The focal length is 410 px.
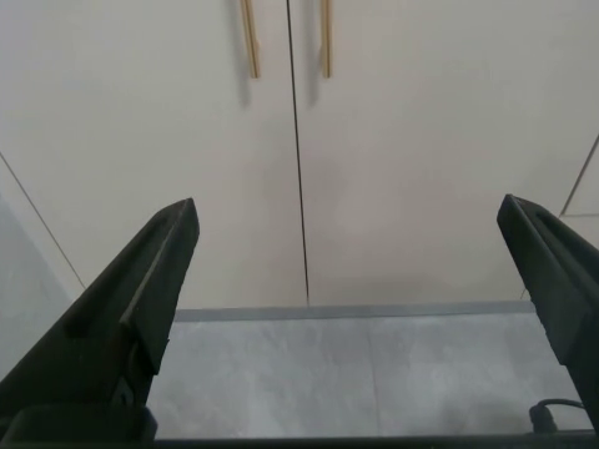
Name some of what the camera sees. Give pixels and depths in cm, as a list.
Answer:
- double cabinet doors (296,137): 52.4 cm

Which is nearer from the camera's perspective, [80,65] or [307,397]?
[80,65]

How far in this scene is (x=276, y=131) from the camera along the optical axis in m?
0.516

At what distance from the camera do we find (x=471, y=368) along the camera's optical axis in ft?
2.541

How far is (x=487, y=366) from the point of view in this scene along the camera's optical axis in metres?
0.775

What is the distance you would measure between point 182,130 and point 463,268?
1.611 feet

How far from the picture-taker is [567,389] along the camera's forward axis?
2.412 feet

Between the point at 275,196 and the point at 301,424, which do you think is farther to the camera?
the point at 301,424

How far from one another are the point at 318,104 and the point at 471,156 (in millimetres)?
217

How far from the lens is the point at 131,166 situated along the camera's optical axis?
55.8 centimetres

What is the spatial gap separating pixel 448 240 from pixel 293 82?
0.345m

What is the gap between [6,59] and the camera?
0.472m

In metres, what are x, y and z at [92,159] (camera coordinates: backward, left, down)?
(-0.553, 0.273, -0.087)

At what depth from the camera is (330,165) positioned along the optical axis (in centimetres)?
54.8

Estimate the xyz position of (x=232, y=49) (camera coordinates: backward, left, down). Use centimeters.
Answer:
(-45.4, 7.3, -19.3)

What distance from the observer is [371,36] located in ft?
1.446

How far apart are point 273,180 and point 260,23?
0.658 ft

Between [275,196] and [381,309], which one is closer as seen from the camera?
[275,196]
